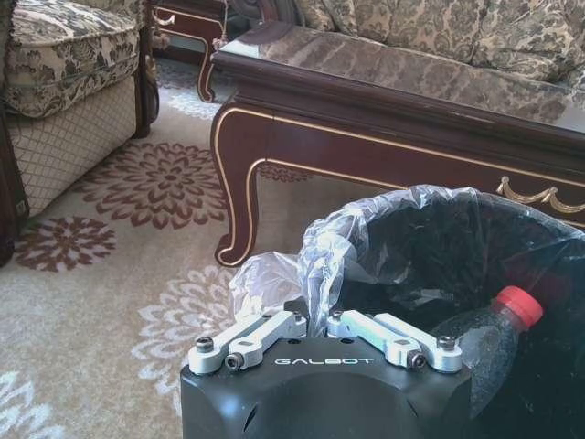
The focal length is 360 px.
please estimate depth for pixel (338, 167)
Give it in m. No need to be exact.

0.73 m

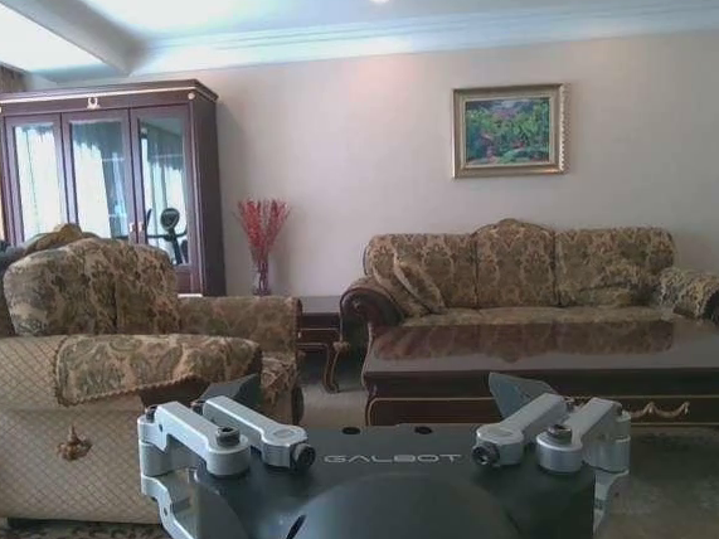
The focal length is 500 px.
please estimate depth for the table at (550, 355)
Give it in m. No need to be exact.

1.73 m

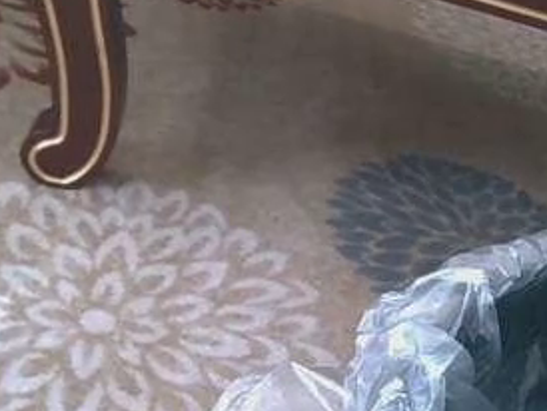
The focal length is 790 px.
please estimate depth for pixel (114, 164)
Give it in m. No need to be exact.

0.89 m

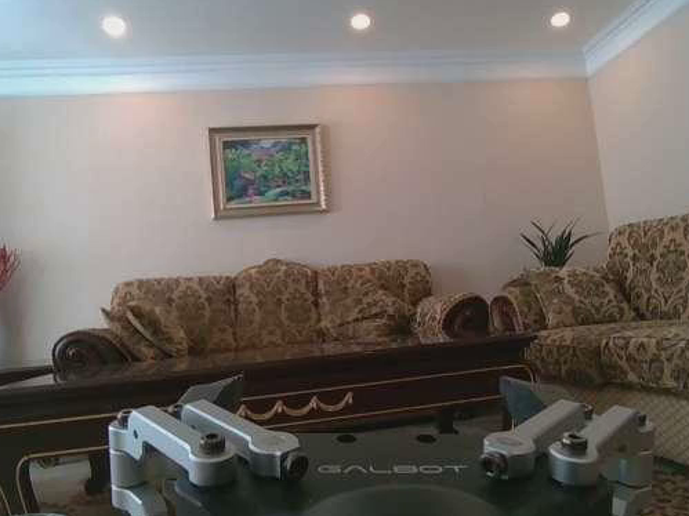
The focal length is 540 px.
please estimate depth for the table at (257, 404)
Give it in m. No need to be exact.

1.54 m

